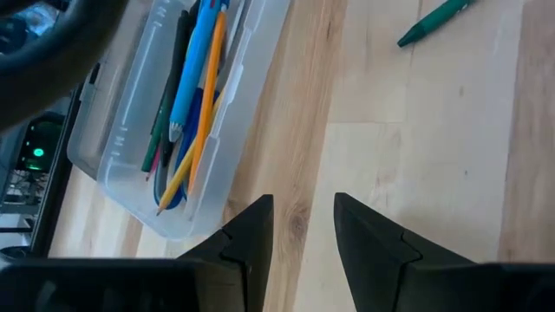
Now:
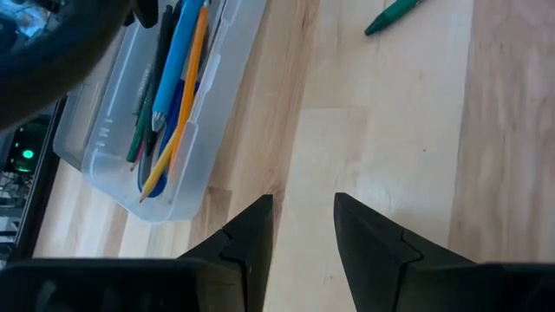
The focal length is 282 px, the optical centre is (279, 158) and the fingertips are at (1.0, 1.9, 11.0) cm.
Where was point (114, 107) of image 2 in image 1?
[129, 115]
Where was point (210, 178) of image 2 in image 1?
[230, 192]
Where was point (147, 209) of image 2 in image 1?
[164, 222]
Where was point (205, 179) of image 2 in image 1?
[226, 192]
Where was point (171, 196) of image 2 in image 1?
[192, 212]
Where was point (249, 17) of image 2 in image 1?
[271, 24]
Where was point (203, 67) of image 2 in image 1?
[222, 76]
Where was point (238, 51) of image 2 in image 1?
[260, 60]
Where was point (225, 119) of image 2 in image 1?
[246, 130]
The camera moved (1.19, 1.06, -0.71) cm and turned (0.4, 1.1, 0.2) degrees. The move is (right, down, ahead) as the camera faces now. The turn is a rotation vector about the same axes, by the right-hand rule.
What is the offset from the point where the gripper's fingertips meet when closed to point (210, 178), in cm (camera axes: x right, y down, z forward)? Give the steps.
Match in image 1: (230, 192)
Lens distortion: small
With the camera's turn undone = (230, 192) rotated by (-0.4, -1.1, -0.2) degrees = (224, 194)
Parallax in y = 194 - 178 = 16 px
Pixels from centre = 194 - 158 = 36 px
Depth = (focal length × move down - pixels from centre × move ahead) / parallax = (282 × 1.06 - 36 × (-0.71)) / 16 = (298.92 - (-25.56)) / 16 = 324.48 / 16 = 20.3 cm
Right of the camera = (x - centre x) × depth / focal length = (210 - 279) × 20.3 / 282 = -5.0 cm
Down from the camera = (y - centre y) × depth / focal length = (178 - 158) × 20.3 / 282 = 1.4 cm
Offset = (right, down, depth) - fingertips = (-5.0, 1.4, 20.3) - (1.0, 1.9, 11.0) = (-6.0, -0.5, 9.3) cm
If I closed now, would that point be between the fingertips? no
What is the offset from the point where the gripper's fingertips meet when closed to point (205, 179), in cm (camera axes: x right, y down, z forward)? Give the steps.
Match in image 1: (226, 192)
Lens distortion: small
With the camera's turn undone = (226, 192) rotated by (-0.4, -1.1, -0.2) degrees = (220, 194)
Parallax in x = 220 - 205 = 15 px
Pixels from centre = 220 - 279 = -59 px
Depth = (focal length × move right - pixels from centre × move ahead) / parallax = (282 × 1.19 - (-59) × (-0.71)) / 15 = (335.58 - 41.89) / 15 = 293.69 / 15 = 19.6 cm
Right of the camera = (x - centre x) × depth / focal length = (205 - 279) × 19.6 / 282 = -5.1 cm
Down from the camera = (y - centre y) × depth / focal length = (179 - 158) × 19.6 / 282 = 1.5 cm
Offset = (right, down, depth) - fingertips = (-5.1, 1.5, 19.6) - (1.0, 1.9, 11.0) = (-6.1, -0.4, 8.6) cm
If I closed now, would that point be between the fingertips? no
